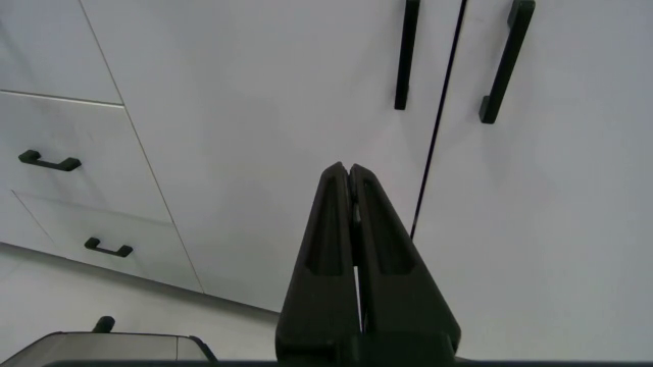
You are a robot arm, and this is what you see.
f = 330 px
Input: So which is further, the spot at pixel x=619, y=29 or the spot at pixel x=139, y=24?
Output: Probably the spot at pixel x=139, y=24.
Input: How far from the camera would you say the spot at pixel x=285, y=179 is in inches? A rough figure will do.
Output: Close to 18 inches.
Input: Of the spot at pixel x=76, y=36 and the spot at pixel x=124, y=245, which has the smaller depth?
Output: That would be the spot at pixel x=76, y=36.
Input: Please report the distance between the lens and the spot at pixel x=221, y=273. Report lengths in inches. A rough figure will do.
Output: About 25 inches.
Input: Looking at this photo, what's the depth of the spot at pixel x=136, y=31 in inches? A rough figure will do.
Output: It's about 14 inches away.
